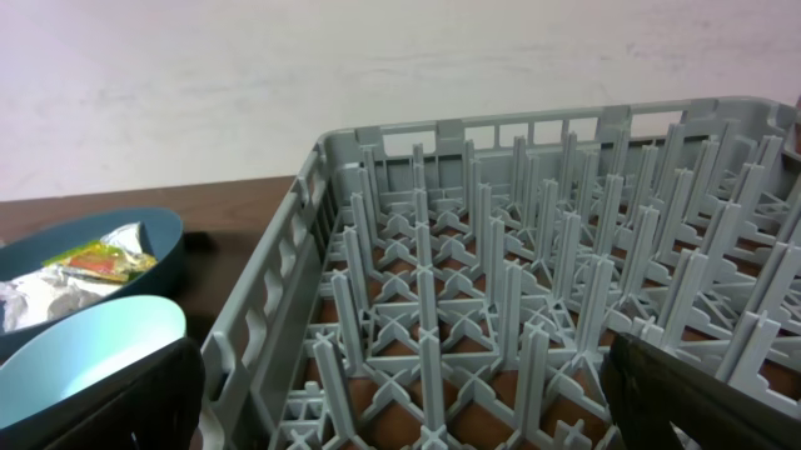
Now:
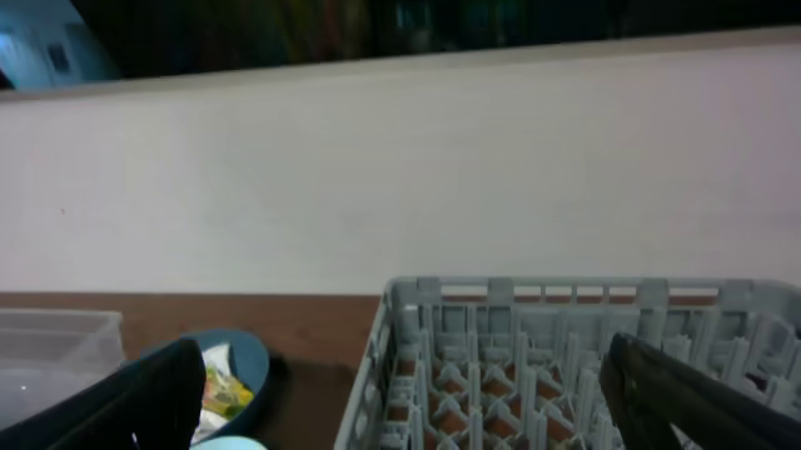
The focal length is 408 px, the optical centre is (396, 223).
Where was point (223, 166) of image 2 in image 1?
[109, 21]
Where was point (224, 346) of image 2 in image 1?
[133, 225]
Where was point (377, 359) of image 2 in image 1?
[307, 201]
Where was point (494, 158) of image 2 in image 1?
out of view
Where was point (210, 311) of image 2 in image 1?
[125, 205]
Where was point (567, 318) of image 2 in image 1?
[524, 160]
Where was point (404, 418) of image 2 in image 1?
[345, 267]
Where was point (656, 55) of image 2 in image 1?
out of view
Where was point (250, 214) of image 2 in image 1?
[156, 84]
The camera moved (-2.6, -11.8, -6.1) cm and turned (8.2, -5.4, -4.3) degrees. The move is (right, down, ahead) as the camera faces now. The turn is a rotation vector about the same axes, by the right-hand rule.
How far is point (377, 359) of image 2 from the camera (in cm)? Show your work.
Same point in image 1: (307, 201)
Lens distortion: small
Corrected for the turn = (307, 201) rotated by (-8.2, 5.4, 4.3) degrees = (346, 254)
Shift in y = 254 - 359 = -105 px
Pixels from centre = 254 - 223 = 31 px
Depth = (focal length * move down - pixels from centre * move ahead) / shift = (408 * (-11.8) - 31 * (-6.1)) / (-105) = (-4814.4 - (-189.1)) / (-105) = -4625.3 / (-105) = 44.1 cm
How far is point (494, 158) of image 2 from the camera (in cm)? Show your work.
Same point in image 1: out of view, so can't triangulate
Depth by eye ~ 59.3 cm
